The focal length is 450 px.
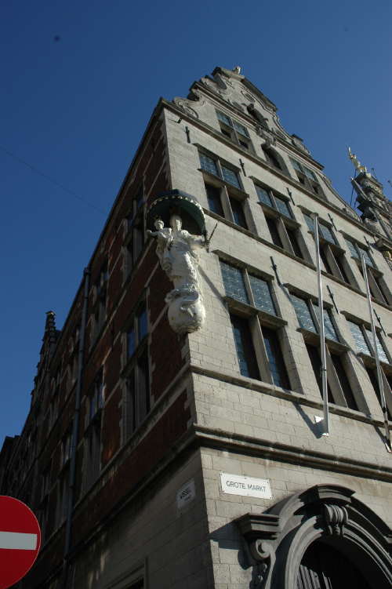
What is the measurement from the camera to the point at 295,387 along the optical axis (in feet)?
30.6

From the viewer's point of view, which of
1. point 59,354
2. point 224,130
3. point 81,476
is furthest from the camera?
point 59,354

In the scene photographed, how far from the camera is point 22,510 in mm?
3877

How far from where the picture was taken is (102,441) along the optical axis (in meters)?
11.4

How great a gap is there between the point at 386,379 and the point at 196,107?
11308mm

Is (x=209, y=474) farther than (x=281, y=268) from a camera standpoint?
No

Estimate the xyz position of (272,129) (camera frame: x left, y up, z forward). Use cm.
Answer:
(-348, 754, 2062)

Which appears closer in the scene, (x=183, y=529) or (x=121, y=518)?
(x=183, y=529)

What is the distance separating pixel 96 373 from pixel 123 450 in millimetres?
4678

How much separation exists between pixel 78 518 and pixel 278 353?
6738 mm

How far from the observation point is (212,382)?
7.69 m

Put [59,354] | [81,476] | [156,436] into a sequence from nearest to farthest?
[156,436] < [81,476] < [59,354]

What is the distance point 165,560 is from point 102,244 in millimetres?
13375

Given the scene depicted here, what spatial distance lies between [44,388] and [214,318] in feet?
58.7

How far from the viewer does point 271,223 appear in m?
14.3

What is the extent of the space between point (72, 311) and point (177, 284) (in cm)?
1294

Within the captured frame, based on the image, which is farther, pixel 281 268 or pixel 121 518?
pixel 281 268

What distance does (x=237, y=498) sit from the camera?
654cm

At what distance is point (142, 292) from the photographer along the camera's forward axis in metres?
11.3

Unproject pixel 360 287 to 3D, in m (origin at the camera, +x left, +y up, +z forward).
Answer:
(-5.49, 0.24, 15.13)

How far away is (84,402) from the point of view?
14461mm

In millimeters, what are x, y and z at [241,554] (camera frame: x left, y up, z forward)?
(-610, -3460, 6016)

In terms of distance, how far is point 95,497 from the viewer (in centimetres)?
1063
